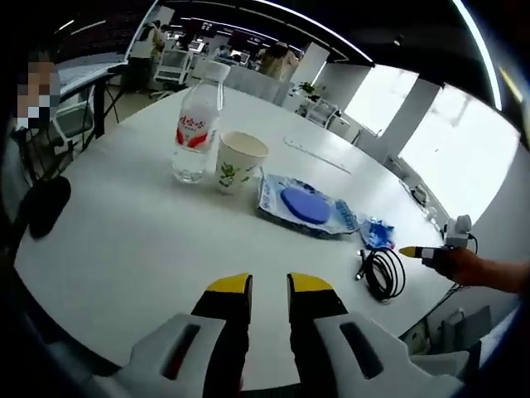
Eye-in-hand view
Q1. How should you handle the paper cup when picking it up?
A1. Grip it gently around the sides and keep it upright so it isn't crushed or spilled.

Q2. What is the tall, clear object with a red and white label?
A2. It is a plastic bottle.

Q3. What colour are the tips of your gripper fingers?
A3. Yellow.

Q4. Judging by the image, how wide do you think the paper cup @ x=238, y=162 is? Reply in plain English.
A4. Around 0.058 m across.

Q5. Please compare the paper cup @ x=238, y=162 and the item @ x=304, y=206 and say which is nearer to the camera. Reply in plain English.
A5. The paper cup is closer to the camera.

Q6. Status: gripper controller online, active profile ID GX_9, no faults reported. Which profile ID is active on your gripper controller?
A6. The active profile ID is GX_9.

Q7. I'd like the real length of the paper cup @ x=238, y=162, please. Reply in plain English.
A7. It's about 0.092 m long.

